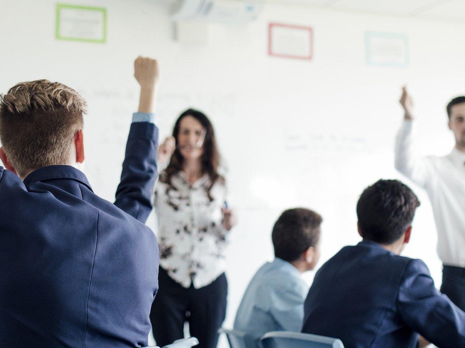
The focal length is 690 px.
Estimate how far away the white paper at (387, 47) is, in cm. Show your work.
Endpoints: (365, 49), (408, 49)
True span ~ 29.1 cm
Span in the image = 408 - 365 = 43 px
Distance from the camera = focal length * true span / span in the image = 690 * 29.1 / 43 = 467.0 cm
